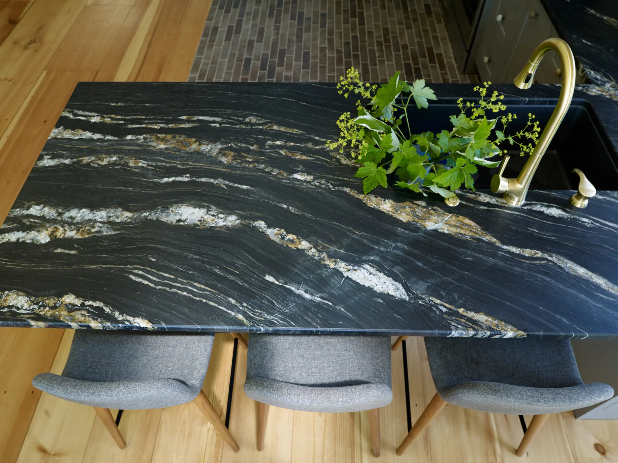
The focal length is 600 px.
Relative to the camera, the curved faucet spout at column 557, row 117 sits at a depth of 134.1 cm.
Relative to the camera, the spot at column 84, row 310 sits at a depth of 137.1 cm.
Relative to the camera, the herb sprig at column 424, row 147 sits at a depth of 153.6 cm.
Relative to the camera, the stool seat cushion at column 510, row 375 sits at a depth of 152.9 cm.
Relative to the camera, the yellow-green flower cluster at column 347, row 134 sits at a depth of 159.1 cm.
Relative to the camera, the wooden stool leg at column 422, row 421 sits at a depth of 170.4 cm.
